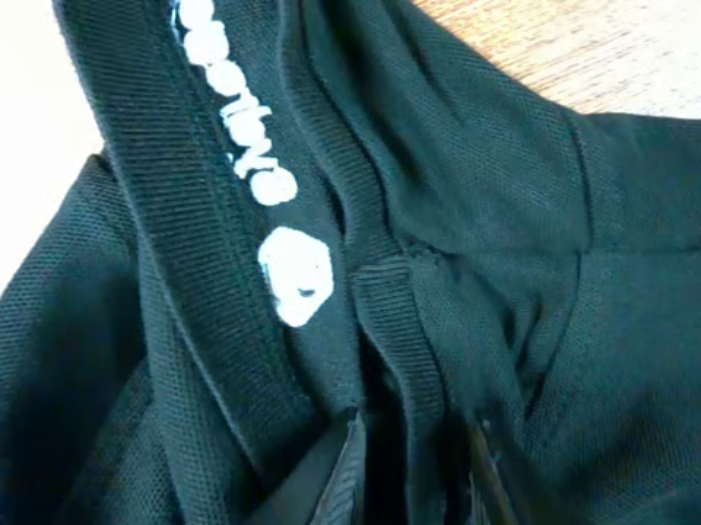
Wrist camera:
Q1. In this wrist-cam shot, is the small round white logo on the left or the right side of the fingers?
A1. Left.

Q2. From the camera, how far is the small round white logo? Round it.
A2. 10 centimetres.

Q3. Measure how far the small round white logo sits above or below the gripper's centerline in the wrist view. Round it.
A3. 3 centimetres up.

